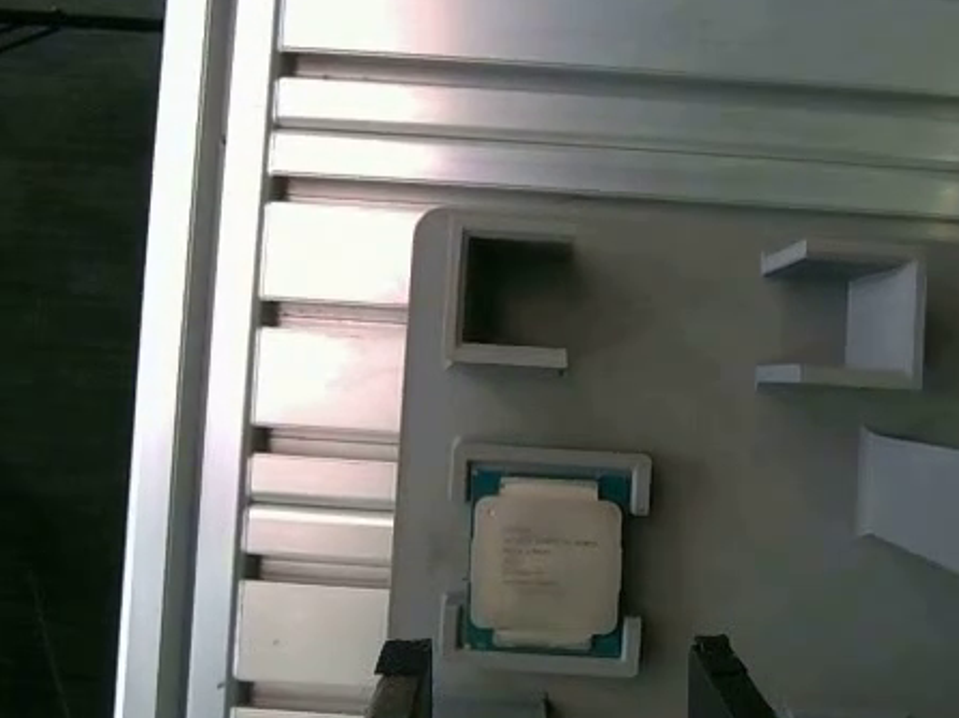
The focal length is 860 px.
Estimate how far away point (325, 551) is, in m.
0.268
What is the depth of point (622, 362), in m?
0.262
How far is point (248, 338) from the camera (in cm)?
27.0
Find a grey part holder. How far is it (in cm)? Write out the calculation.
Pixel: (880, 340)
Edge pixels: (838, 385), (845, 241)
Span in pixels = sqrt((845 - 838)^2 + (385 - 241)^2) = 144 px
Real span: about 3.8 cm
Depth = focal length * real span / span in pixels = 860 * 3.8 / 144 = 22.7 cm
